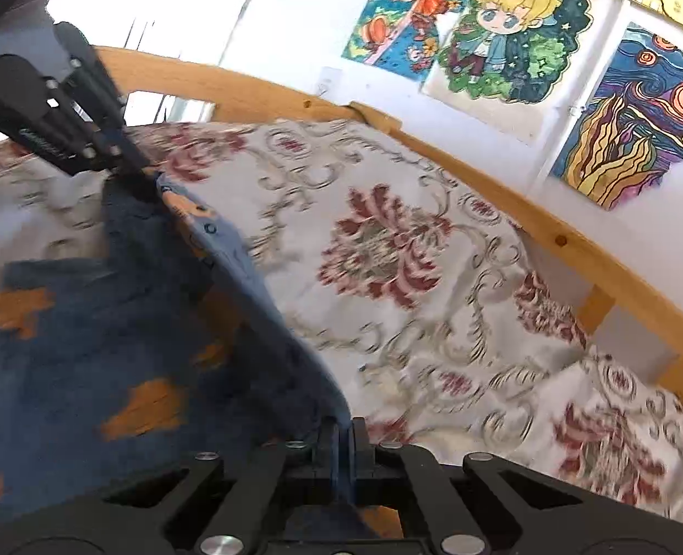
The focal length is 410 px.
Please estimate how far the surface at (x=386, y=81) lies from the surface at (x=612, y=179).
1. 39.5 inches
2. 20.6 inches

2.

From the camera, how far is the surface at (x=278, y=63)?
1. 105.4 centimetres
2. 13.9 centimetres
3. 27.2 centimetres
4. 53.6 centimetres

1.

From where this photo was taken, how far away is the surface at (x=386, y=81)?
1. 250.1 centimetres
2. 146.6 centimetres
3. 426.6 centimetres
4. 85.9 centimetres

4.

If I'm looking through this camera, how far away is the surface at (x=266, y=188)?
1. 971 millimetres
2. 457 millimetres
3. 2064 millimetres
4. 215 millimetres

2.

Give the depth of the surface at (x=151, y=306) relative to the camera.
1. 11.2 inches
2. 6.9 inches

1.

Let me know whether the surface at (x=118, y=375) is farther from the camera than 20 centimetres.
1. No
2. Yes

2.

